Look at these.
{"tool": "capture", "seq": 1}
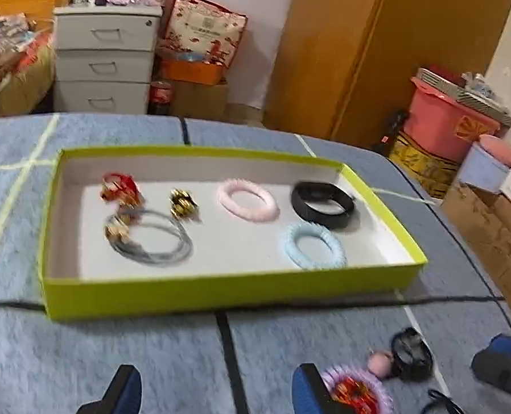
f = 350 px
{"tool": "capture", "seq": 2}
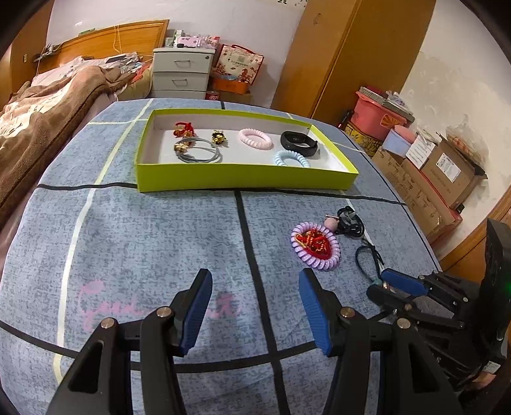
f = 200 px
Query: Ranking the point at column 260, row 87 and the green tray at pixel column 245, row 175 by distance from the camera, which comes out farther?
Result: point at column 260, row 87
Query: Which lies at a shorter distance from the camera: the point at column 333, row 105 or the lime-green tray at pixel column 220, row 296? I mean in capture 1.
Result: lime-green tray at pixel column 220, row 296
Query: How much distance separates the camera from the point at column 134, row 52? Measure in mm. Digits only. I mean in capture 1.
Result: 1182
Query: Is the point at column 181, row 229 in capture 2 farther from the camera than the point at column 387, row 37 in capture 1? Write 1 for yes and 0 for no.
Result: 0
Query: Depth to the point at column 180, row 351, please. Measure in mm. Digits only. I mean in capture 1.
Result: 174
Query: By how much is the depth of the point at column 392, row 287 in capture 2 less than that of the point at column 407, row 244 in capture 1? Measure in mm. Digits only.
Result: 116
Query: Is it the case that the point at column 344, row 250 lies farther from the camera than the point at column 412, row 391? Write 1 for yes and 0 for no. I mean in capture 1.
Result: 1
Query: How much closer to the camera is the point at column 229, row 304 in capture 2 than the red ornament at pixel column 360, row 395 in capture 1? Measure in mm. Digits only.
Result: 47
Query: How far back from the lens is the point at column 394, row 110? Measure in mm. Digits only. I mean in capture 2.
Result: 819
